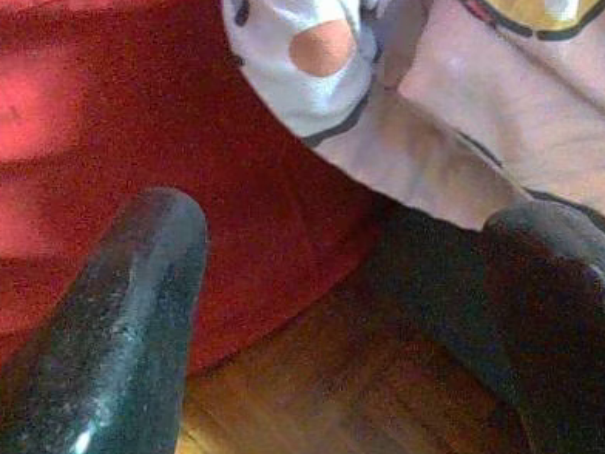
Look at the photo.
Distance (the spot at pixel column 448, row 139, the wood floor at column 314, row 409): 14.7 inches
Distance (the spot at pixel column 365, row 14, the spot at pixel column 192, row 272): 8.1 inches
Distance (the spot at pixel column 48, row 321, the spot at pixel column 522, row 337): 2.6 inches
Distance (the spot at pixel column 246, row 383, the spot at pixel column 68, row 317): 21.4 inches
the spot at pixel column 192, row 272/the spot at pixel column 48, row 321 farther from lens: the spot at pixel column 192, row 272
